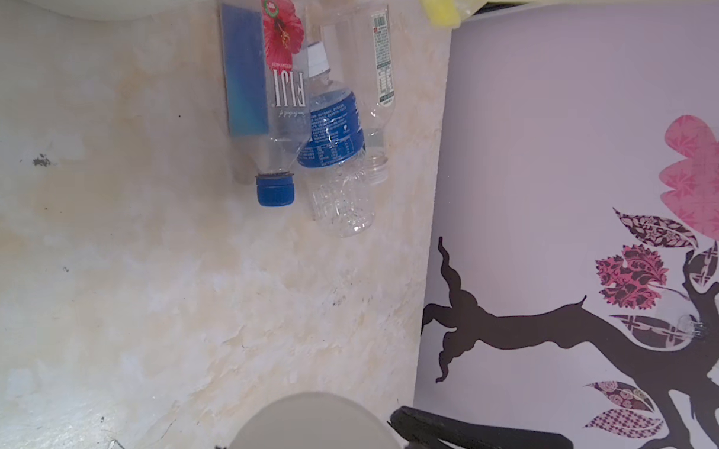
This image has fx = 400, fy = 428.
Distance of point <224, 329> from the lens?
Somewhere near 0.32 m.
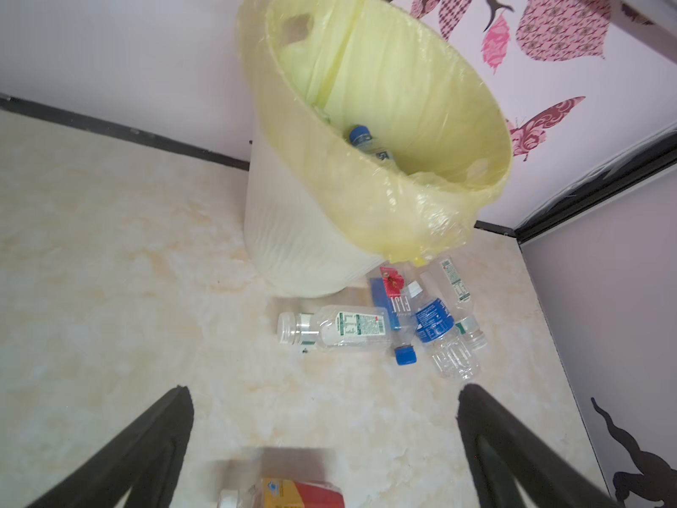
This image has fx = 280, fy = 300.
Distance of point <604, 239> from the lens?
Somewhere near 0.65 m.
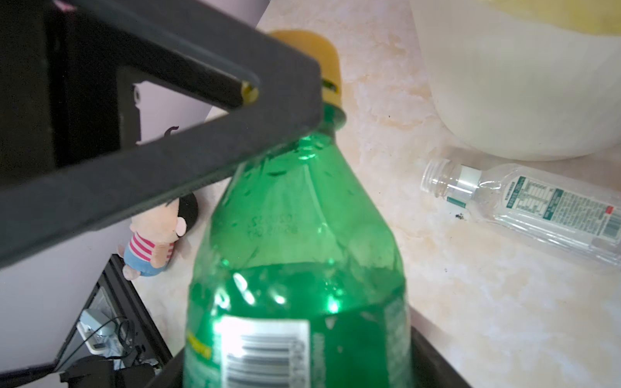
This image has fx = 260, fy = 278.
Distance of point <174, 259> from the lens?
Somewhere near 0.51 m.
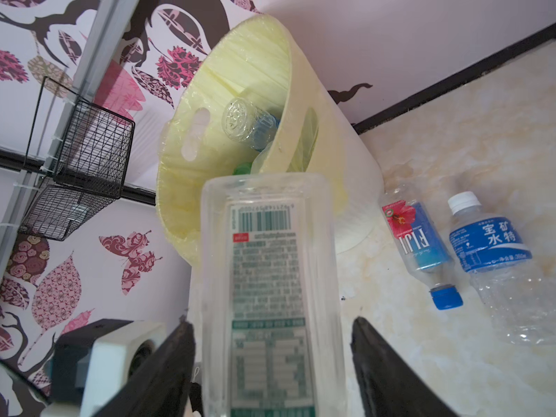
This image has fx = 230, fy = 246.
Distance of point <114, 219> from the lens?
Somewhere near 0.70 m.
